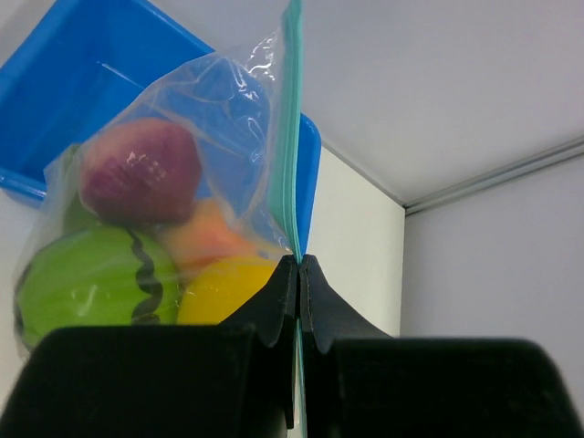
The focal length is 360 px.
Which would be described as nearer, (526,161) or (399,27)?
(399,27)

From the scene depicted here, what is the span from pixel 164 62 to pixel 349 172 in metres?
0.478

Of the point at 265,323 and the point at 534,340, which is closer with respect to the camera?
the point at 265,323

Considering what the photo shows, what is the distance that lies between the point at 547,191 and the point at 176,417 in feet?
2.868

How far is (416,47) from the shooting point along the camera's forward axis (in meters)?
0.601

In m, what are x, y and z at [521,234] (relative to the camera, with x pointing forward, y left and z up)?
(0.727, -0.463, -0.029)

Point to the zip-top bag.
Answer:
(228, 100)

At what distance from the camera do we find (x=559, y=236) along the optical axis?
2.191 feet

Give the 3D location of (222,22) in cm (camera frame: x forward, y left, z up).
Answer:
(62.7, 13.2, 35.0)

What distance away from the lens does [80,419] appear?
3.0 centimetres

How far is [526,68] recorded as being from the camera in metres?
0.597

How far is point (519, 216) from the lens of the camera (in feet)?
2.443

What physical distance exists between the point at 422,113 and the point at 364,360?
0.761m

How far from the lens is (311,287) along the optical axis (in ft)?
0.355

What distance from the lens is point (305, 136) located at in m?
0.607

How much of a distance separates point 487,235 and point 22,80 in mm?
836

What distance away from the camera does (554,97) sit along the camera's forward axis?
63.3cm

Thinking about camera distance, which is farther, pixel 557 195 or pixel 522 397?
pixel 557 195
